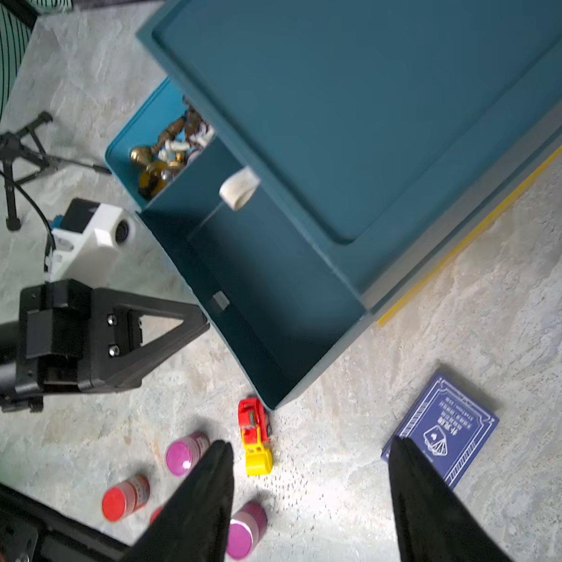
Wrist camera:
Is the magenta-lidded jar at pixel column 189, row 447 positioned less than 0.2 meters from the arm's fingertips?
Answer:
No.
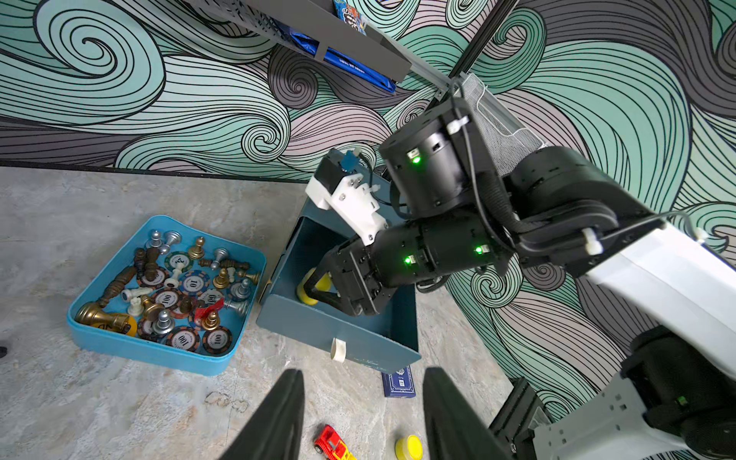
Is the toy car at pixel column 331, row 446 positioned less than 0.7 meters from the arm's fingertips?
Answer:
Yes.
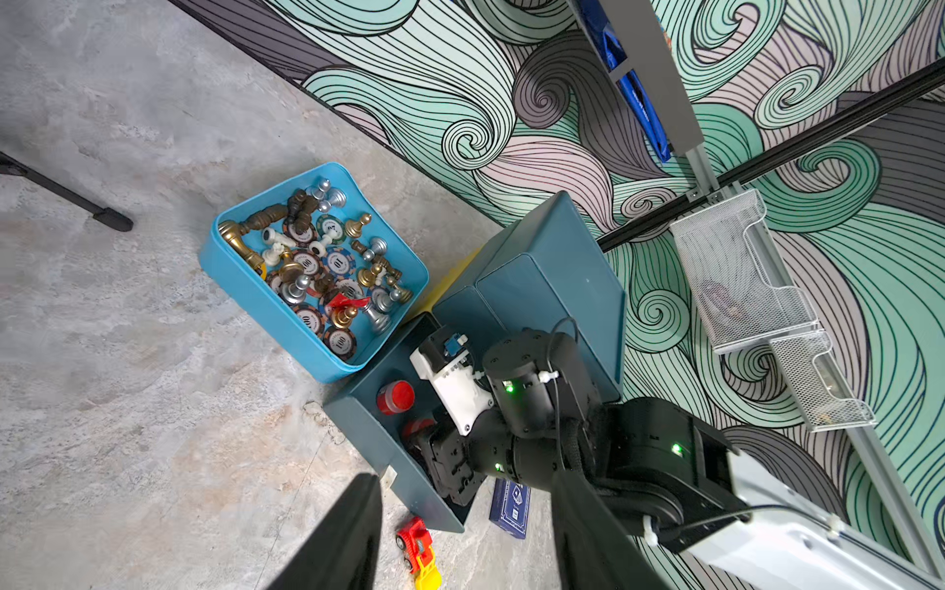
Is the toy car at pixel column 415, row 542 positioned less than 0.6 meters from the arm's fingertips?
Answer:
Yes.
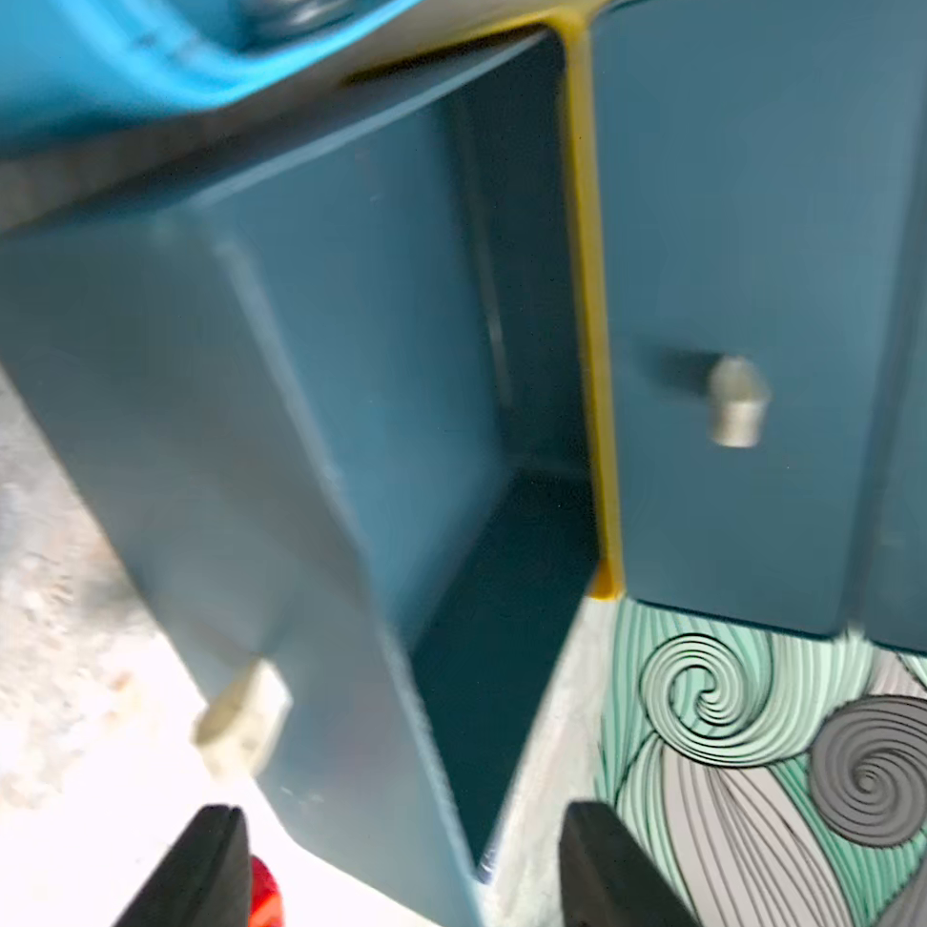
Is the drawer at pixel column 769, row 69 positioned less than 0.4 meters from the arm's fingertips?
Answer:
Yes.
